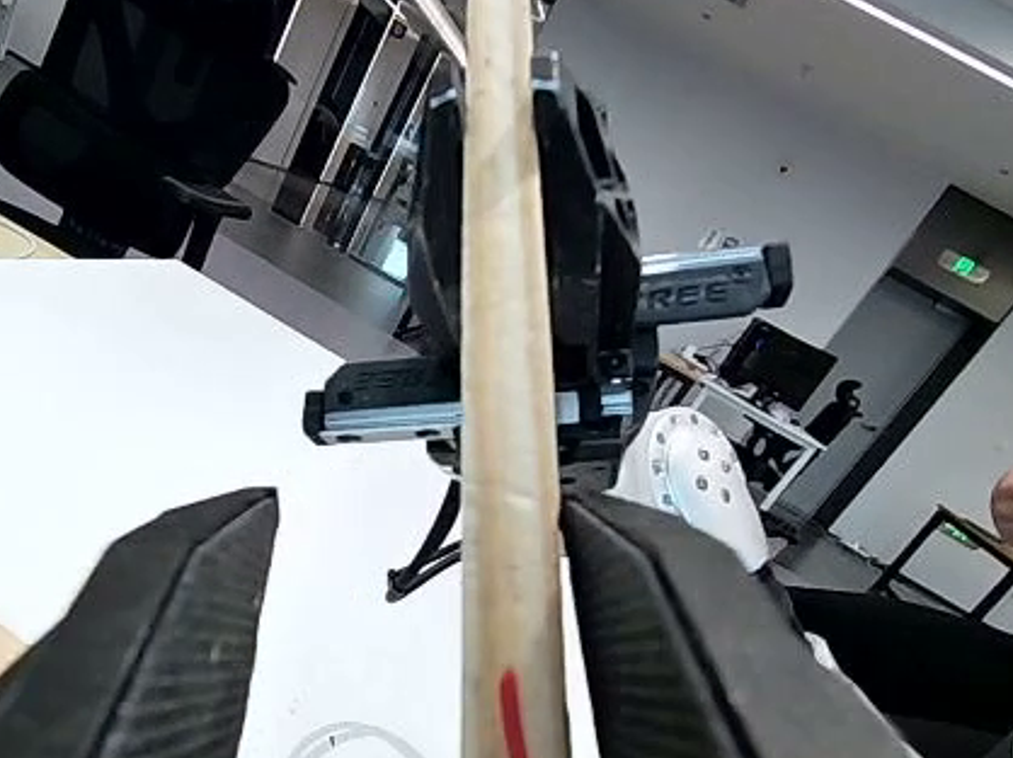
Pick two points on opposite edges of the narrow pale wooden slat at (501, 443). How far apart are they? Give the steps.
Actual span ≈ 1.2 cm
Endpoints: (463, 445), (553, 442)
Apparent span = √((553 - 463)² + (445 - 442)²) = 90 px
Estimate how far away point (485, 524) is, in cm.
9.2
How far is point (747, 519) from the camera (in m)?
0.279
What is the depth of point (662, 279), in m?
0.199
